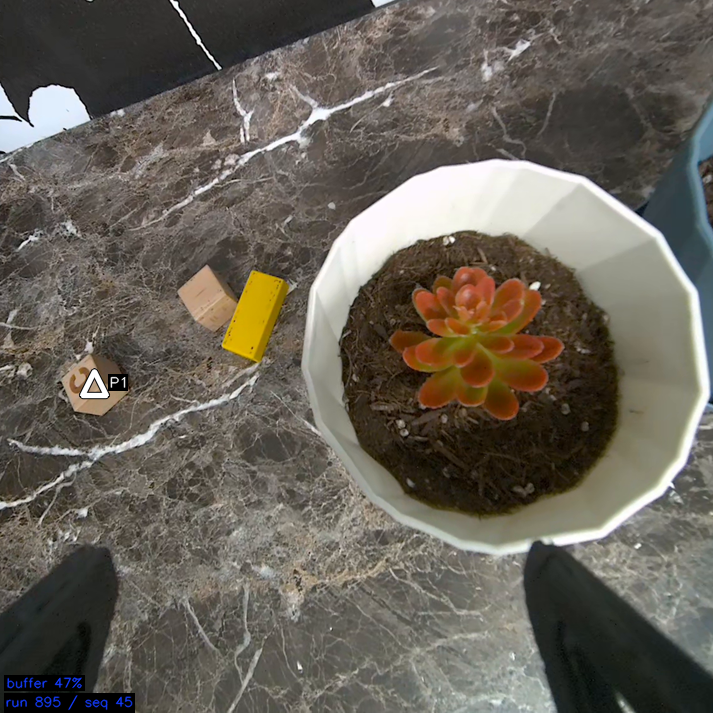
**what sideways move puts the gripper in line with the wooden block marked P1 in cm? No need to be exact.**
Left: 16 cm

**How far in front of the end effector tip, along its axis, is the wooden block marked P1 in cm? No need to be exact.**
20 cm

